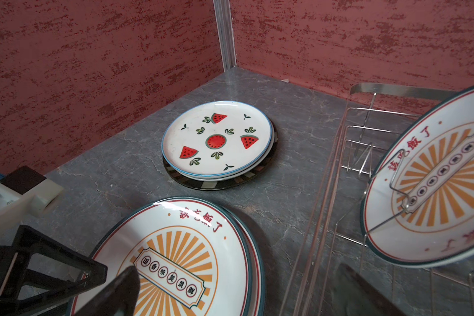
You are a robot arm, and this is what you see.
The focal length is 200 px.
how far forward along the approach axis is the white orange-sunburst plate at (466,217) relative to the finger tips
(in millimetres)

Around 57 mm

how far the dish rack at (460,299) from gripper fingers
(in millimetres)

Around 273 mm

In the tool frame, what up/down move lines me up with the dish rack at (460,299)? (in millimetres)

Down 122 mm

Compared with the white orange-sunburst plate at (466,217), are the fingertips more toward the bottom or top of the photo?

Bottom

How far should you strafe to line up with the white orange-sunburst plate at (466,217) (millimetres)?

Right 182 mm

